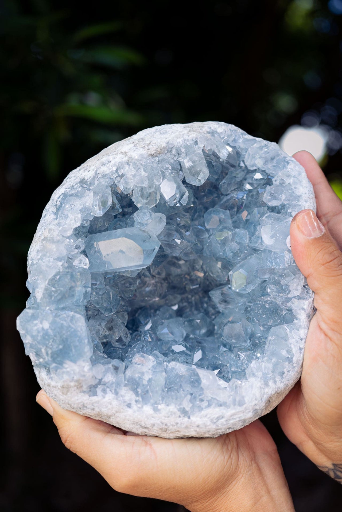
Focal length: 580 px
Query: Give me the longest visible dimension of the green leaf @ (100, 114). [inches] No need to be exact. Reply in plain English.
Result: That's around 4 inches.
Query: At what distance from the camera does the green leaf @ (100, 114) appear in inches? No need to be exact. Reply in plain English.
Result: 23 inches.
